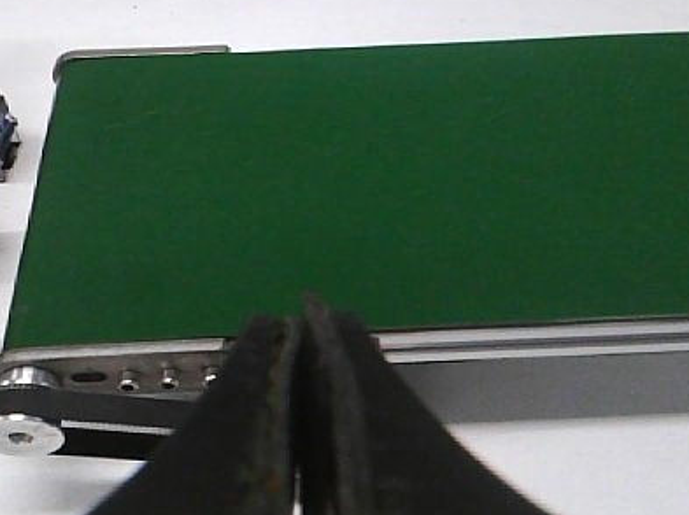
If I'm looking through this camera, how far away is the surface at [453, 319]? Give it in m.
It's roughly 0.302 m from the lens.
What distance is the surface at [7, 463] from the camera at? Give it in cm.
33.9 cm or so.
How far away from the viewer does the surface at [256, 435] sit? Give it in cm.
The depth is 8.2 cm.
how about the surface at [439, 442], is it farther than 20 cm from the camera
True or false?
False.
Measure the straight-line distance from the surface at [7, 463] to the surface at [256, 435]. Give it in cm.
Just about 29.2 cm.
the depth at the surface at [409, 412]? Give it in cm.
Somewhere near 8.7 cm.
